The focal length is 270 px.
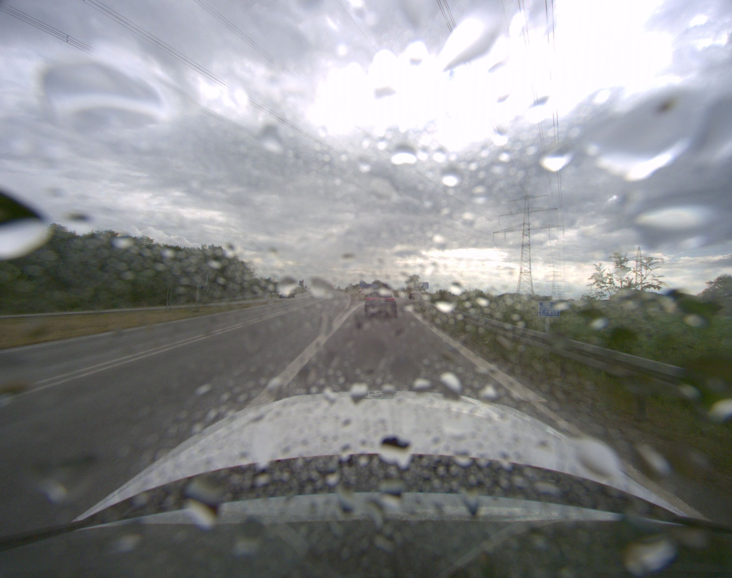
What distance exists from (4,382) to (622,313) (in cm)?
1251

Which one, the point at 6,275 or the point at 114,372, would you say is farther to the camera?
the point at 6,275

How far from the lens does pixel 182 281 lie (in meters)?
19.4

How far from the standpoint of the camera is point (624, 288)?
7.29m

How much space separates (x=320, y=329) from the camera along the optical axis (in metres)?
10.1

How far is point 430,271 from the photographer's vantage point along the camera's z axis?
118 feet

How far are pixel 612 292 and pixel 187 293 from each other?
48255mm

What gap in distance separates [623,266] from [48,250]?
390 feet

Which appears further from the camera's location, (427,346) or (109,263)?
(109,263)

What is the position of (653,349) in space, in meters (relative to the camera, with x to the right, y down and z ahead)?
(5.75, 1.24, 5.58)

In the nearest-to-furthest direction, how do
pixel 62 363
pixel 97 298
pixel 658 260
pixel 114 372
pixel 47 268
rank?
pixel 114 372
pixel 62 363
pixel 658 260
pixel 97 298
pixel 47 268

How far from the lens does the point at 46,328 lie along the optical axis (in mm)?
11549

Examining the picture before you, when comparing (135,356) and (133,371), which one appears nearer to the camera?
(133,371)

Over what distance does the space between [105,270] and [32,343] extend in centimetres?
9685

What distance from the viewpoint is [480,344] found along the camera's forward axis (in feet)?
26.2

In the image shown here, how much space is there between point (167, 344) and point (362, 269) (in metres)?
31.0

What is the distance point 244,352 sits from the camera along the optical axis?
6647 mm

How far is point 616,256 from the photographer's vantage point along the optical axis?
707 centimetres

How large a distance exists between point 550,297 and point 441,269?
29.5 meters

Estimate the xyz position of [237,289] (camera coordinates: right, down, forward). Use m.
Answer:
(-29.16, 0.56, 59.92)

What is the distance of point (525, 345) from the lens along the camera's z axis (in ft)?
17.8

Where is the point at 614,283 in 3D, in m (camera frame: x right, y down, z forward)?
(6.00, -0.09, 6.76)

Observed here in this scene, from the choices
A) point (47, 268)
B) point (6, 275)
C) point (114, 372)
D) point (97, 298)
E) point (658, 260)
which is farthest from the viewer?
point (47, 268)
